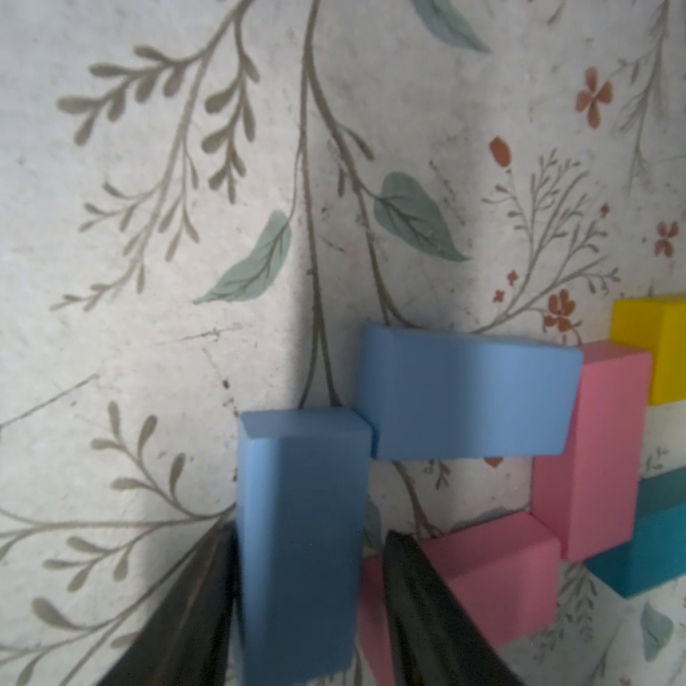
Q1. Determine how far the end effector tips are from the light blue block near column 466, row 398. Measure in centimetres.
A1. 5.2cm

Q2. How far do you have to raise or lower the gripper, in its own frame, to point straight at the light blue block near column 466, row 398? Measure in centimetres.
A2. up: 3.2cm

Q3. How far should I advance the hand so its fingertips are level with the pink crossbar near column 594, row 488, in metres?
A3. 0.024m

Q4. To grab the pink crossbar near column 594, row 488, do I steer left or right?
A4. right

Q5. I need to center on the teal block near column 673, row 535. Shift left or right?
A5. right

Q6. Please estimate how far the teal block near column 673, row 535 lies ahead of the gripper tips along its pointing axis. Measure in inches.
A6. 1.2in

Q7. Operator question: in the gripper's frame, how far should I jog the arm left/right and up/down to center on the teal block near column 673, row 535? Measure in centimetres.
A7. right: 12.7cm; down: 3.2cm

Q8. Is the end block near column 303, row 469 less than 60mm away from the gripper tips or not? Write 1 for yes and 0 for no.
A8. 1

